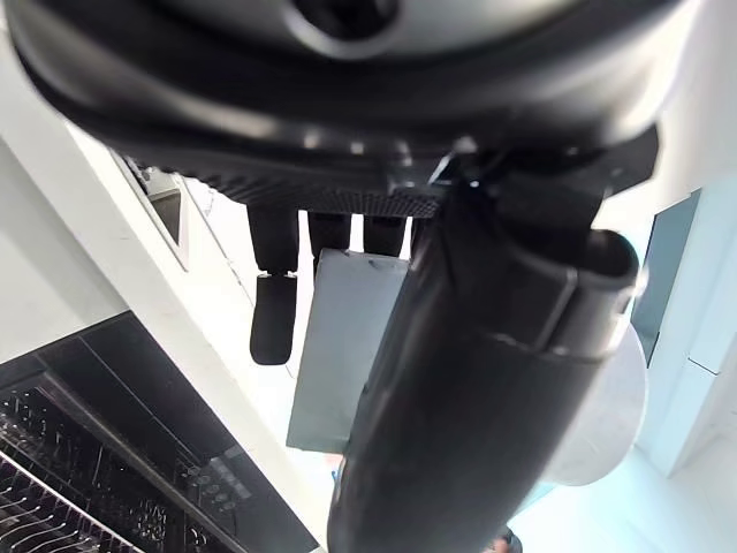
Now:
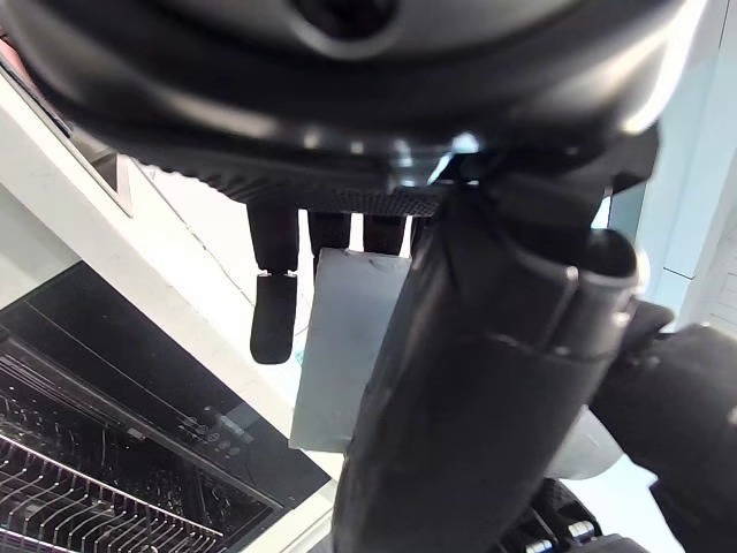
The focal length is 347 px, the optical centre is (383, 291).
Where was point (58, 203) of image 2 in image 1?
[124, 260]
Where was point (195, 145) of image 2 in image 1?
on the gripper
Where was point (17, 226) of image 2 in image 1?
[80, 274]
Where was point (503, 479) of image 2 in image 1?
on the gripper
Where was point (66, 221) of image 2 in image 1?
[127, 277]
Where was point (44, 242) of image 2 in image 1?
[101, 290]
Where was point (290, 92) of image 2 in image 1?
on the gripper
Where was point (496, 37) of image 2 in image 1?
on the gripper
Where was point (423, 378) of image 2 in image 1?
on the gripper
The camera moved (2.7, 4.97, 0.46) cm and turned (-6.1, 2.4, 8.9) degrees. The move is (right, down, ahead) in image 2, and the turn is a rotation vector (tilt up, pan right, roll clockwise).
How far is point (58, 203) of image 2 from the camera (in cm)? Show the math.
In image 1: (124, 260)
Lens distortion: small
With the camera's turn undone = (124, 260) rotated by (6.1, -2.4, -8.9) degrees = (93, 264)
Parallax in y = 264 − 203 = 61 px
Pixels from centre = 264 − 291 = -27 px
Depth = (focal length × move down − pixels from centre × move ahead) ÷ parallax = (347 × 4.97 − (-27) × 0.46) ÷ 61 = (1724.59 − (-12.42)) ÷ 61 = 1737.01 ÷ 61 = 28.5 cm
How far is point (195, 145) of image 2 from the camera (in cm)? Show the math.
In image 1: it moves with the camera, so can't triangulate
Estimated depth ≈ 4.8 cm
